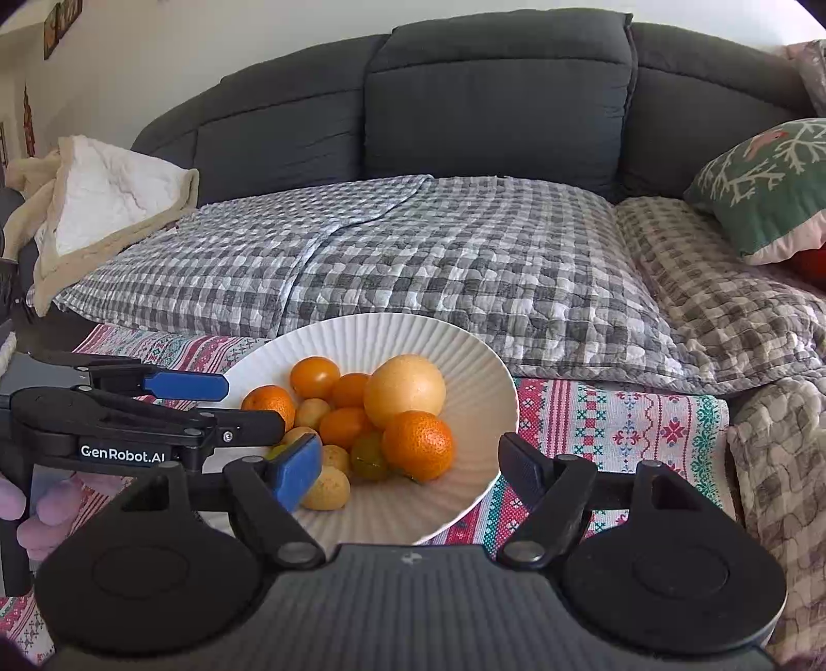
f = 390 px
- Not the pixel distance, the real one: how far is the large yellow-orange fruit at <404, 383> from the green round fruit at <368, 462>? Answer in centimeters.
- ~4.8 cm
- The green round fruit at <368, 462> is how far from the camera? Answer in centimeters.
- ~20.4 cm
